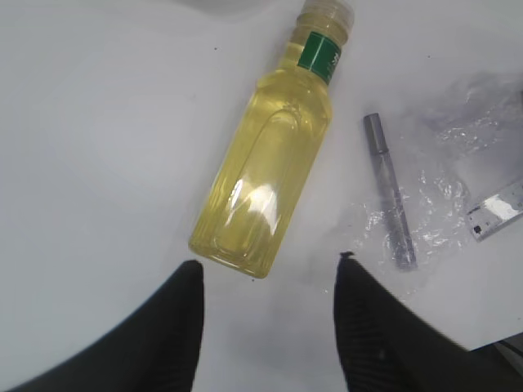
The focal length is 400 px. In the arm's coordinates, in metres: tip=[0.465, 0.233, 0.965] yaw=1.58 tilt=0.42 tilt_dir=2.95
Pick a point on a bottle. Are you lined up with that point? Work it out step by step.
Bottle: at (243, 220)
Going straight down, the gripper lands at: (246, 240)
Gap right in the picture ≈ -0.001 m
Gap up in the picture ≈ 0.013 m
Picture right, in the arm's axes = (cos(yaw), sin(yaw)) = (cos(1.58), sin(1.58)) = (-0.009, 1.000)
Picture up, in the arm's axes = (-sin(yaw), cos(yaw)) = (-1.000, -0.009)
Move = gap right * picture right + gap up * picture up = -0.001 * (-0.009, 1.000) + 0.013 * (-1.000, -0.009) = (-0.013, -0.001) m
Target = tip + move = (0.465, 0.233) + (-0.013, -0.001) = (0.452, 0.232) m
Length of the move = sqrt((-0.013)^2 + (-0.001)^2) = 0.013 m
Lined up (within 0.02 m)? 0.013 < 0.02, so yes
